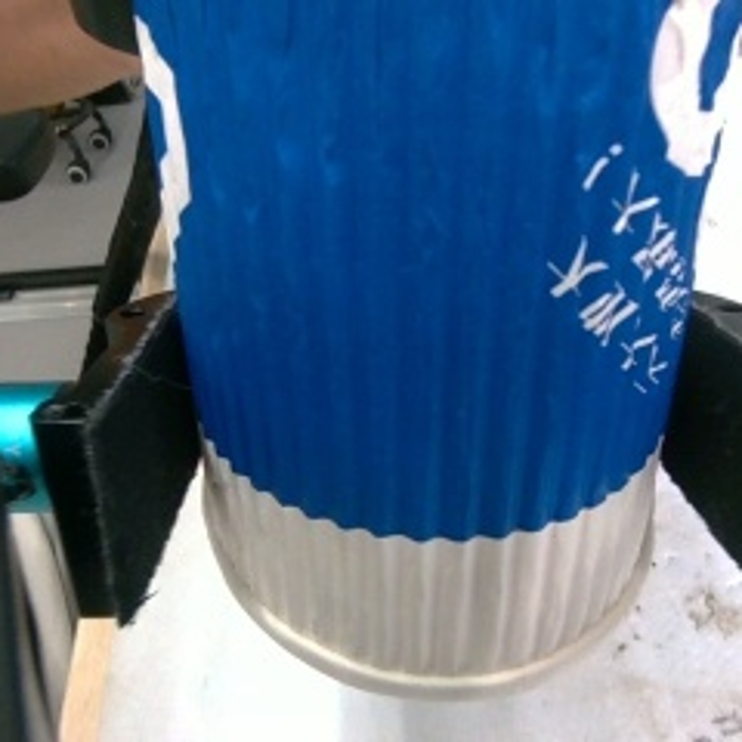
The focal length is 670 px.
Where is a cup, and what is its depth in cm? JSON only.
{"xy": [437, 162], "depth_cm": 6.7}
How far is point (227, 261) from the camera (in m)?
0.075
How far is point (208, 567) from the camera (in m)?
0.213
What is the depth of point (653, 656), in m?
0.183
